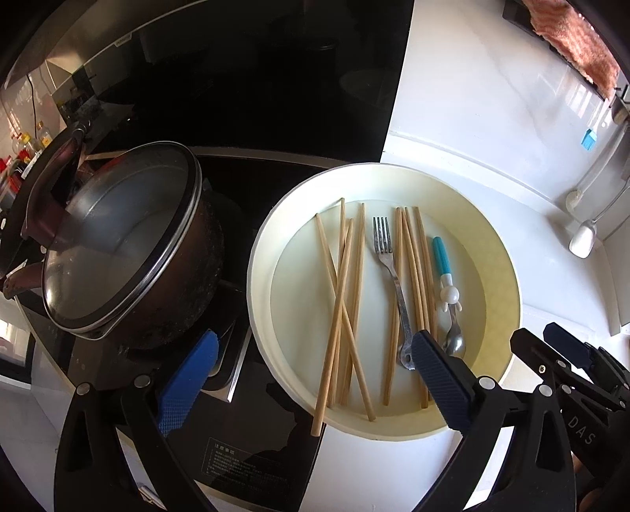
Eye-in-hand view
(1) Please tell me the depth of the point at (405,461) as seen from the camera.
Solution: 18.6cm.
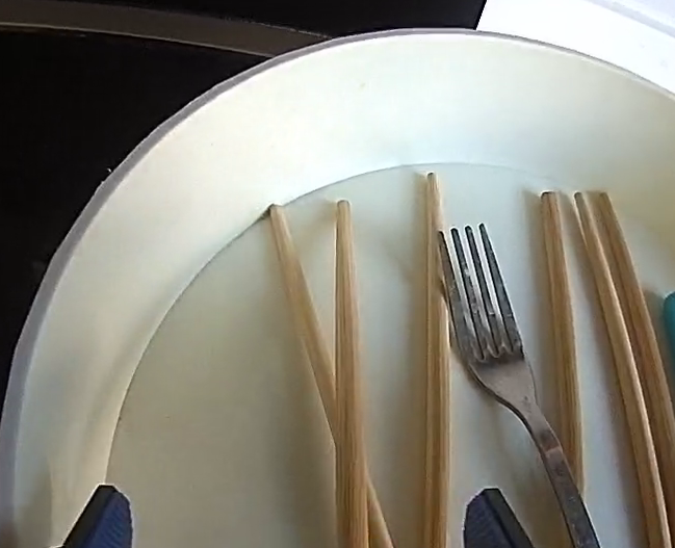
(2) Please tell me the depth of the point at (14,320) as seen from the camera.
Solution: 15.5cm.
